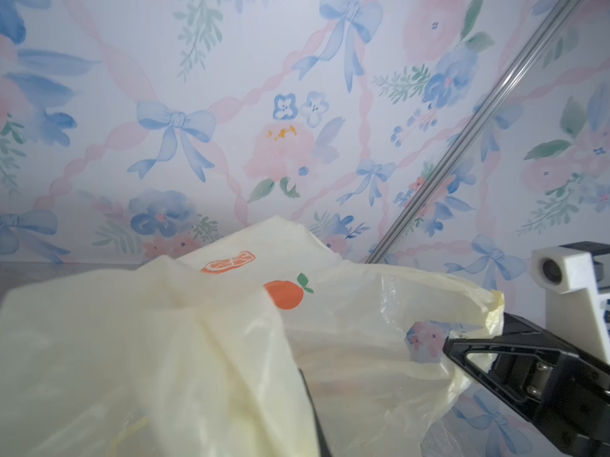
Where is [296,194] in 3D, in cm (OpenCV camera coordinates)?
(-2.8, -9.0, 74.3)

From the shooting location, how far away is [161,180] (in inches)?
22.15

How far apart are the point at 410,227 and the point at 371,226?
0.484 ft

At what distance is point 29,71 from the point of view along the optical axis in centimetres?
37.9

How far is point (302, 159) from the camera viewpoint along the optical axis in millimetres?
680

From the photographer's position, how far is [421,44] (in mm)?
617

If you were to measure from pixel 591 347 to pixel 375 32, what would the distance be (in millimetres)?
596

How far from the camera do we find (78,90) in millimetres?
416

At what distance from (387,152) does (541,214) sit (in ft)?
1.342

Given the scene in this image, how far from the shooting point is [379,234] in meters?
1.024

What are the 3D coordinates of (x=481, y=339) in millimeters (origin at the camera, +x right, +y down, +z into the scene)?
(154, 92, 231)

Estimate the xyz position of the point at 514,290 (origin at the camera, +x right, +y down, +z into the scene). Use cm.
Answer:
(56.1, 15.6, 71.3)

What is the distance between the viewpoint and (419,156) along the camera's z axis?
0.840m

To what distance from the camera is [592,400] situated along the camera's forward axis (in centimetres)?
19.8

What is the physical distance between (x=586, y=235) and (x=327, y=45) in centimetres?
70.1

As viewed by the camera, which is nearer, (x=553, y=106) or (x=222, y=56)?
(x=222, y=56)

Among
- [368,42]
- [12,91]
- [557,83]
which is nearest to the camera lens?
[12,91]

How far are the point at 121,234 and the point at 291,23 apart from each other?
1.881 feet

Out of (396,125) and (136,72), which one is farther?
(396,125)

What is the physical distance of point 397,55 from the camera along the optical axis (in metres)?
0.611

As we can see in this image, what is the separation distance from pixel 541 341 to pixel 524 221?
2.046ft

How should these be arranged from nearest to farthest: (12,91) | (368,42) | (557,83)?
(12,91) < (368,42) < (557,83)

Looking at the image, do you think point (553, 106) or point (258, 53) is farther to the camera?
point (553, 106)
